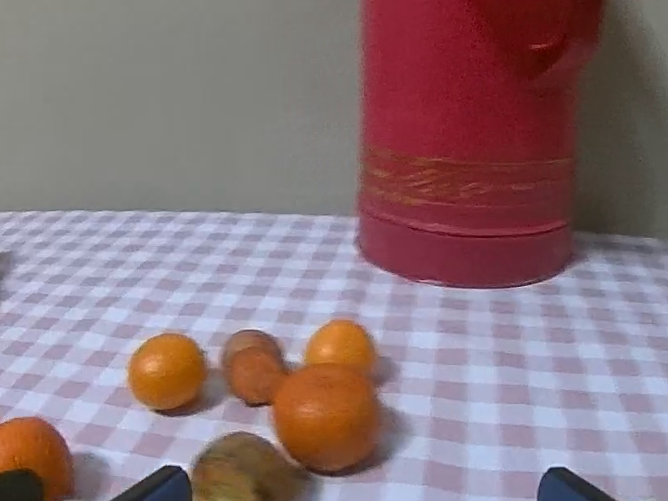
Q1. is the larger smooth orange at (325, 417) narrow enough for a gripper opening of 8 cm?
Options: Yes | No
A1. Yes

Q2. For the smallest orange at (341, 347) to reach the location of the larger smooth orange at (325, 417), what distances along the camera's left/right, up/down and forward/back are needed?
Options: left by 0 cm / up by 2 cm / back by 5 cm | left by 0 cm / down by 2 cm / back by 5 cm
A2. left by 0 cm / down by 2 cm / back by 5 cm

